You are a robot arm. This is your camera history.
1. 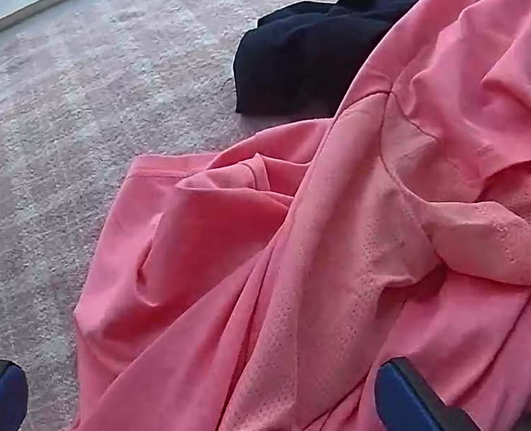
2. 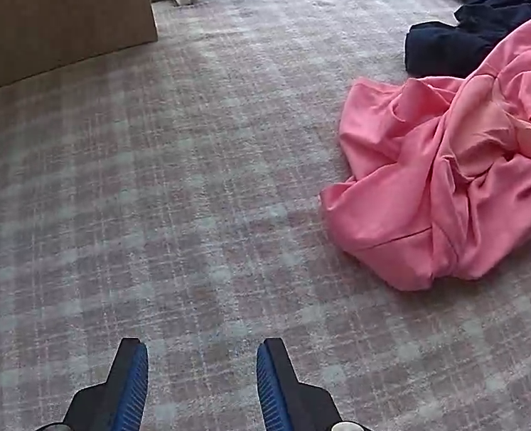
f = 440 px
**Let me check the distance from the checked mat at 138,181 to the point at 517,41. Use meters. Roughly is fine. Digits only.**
0.39

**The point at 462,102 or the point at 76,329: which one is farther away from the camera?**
point at 462,102

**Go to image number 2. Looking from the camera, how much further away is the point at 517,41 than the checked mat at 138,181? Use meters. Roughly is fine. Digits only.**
0.05

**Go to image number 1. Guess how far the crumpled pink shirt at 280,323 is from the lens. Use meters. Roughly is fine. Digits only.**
0.12

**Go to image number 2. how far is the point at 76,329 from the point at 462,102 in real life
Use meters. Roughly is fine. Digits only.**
0.31

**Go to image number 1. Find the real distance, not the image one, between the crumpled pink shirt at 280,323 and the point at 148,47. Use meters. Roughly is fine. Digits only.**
0.23

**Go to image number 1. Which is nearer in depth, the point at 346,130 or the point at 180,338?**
point at 180,338

